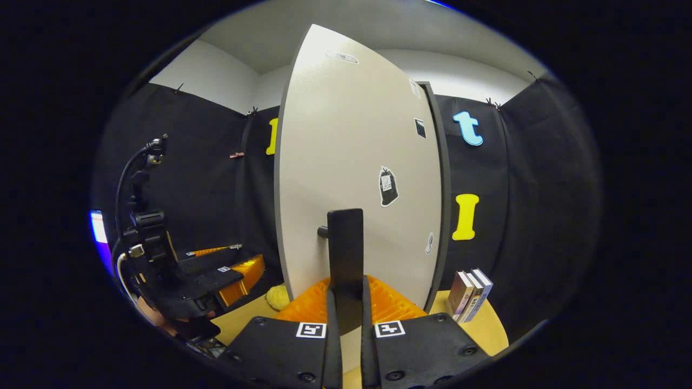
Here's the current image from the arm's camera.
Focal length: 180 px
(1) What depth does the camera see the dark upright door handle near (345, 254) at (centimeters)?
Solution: about 11.8 centimeters
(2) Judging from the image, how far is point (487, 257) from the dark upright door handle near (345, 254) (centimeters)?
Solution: about 96.0 centimeters
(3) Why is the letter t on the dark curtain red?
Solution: The letter t is actually light blue, not red.
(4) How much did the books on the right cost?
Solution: I can't tell from the photo.
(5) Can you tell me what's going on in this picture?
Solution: A robot gripper with orange fingers is in front of a pale door or panel with stickers on it, with dark curtains, colourful letters and a few books around it.
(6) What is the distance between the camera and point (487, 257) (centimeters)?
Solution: about 64.4 centimeters
